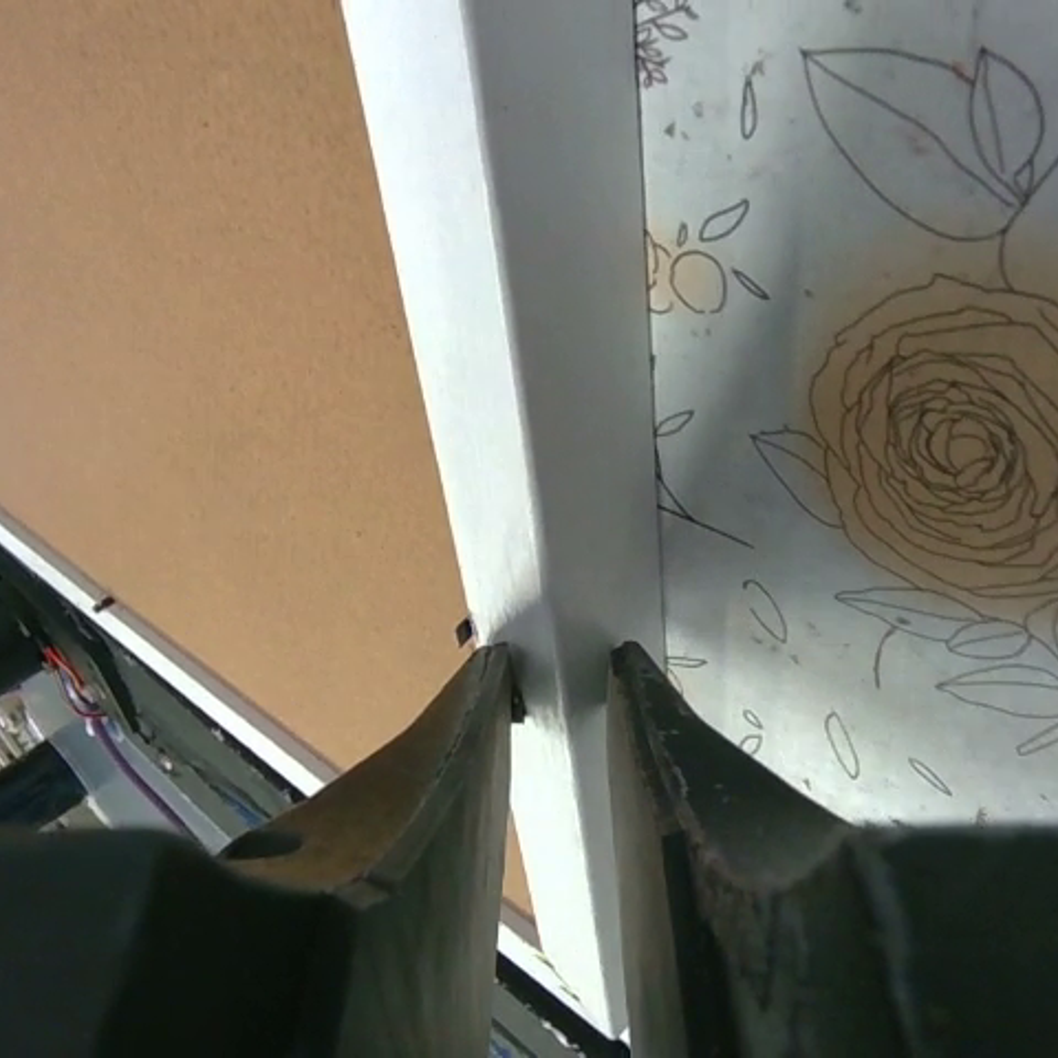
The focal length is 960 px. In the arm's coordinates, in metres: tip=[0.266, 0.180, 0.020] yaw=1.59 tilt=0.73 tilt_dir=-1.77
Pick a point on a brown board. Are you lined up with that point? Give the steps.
Brown board: pixel (58, 181)
Where the gripper would land if it went straight down: (559, 657)
Error right in the picture ≈ -0.163 m
Error up in the picture ≈ 0.031 m
Picture right, in the arm's axes = (cos(yaw), sin(yaw)) = (cos(1.59), sin(1.59)) = (-0.019, 1.000)
Picture up, in the arm's axes = (-sin(yaw), cos(yaw)) = (-1.000, -0.019)
Move = error right × picture right + error up × picture up = -0.163 × (-0.019, 1.000) + 0.031 × (-1.000, -0.019) = (-0.028, -0.164) m
Goal = tip + move = (0.266, 0.180) + (-0.028, -0.164) = (0.238, 0.016) m
Distance to move = √((-0.028)² + (-0.164)²) = 0.166 m
Lined up (within 0.02 m)? 0.166 ≥ 0.02, so no
